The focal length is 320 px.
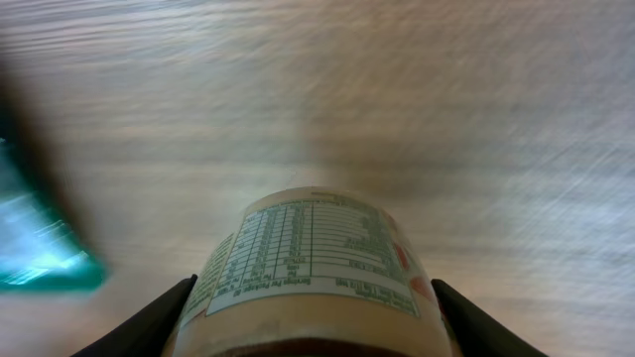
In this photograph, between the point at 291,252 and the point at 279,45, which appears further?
the point at 279,45

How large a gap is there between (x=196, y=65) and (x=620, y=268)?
19.3 centimetres

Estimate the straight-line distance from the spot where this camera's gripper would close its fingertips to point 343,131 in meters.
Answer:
0.06

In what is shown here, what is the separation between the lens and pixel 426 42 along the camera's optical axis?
0.10 m

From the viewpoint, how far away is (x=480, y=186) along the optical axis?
0.13 m

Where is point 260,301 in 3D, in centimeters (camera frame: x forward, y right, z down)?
(6.1, -1.0, 2.4)

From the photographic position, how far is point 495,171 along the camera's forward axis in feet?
0.40

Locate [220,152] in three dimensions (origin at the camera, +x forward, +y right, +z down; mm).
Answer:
(140, -41, -11)

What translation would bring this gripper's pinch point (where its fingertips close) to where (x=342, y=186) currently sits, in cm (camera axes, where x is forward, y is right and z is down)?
(4.3, 1.2, -3.1)

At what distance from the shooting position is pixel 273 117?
127 millimetres

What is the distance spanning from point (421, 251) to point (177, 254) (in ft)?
0.43

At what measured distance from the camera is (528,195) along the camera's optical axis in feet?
0.41

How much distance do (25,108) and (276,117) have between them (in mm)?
119

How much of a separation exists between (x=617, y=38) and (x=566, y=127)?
0.03m

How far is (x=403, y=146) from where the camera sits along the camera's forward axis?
0.12m

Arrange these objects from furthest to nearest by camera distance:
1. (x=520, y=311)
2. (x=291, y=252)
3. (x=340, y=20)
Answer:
(x=520, y=311) → (x=340, y=20) → (x=291, y=252)

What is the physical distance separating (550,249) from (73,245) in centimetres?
25.1

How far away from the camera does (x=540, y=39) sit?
0.10m

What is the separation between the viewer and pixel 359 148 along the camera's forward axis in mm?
128

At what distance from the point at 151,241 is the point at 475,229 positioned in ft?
0.55

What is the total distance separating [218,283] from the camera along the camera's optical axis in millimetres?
71

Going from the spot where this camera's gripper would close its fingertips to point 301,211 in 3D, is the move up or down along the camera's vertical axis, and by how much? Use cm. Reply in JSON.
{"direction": "up", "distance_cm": 2.6}

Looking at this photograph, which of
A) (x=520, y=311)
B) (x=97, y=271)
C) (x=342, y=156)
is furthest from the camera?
(x=97, y=271)

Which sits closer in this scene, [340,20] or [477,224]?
[340,20]

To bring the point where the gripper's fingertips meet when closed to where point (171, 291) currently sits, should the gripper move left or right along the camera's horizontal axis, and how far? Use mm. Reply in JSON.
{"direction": "left", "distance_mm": 36}

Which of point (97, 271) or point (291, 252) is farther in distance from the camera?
point (97, 271)

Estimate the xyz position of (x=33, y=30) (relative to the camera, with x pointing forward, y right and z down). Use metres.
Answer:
(0.125, -0.111, -0.058)
